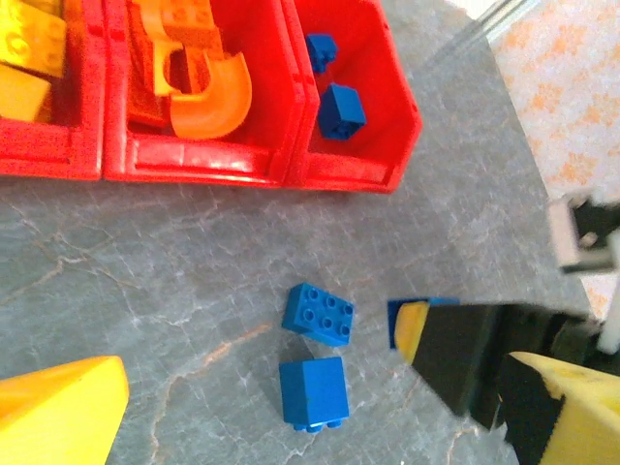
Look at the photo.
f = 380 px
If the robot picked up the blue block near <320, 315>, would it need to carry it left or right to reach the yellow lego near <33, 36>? left
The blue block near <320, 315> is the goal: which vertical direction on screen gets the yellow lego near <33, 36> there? down
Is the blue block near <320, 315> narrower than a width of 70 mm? Yes
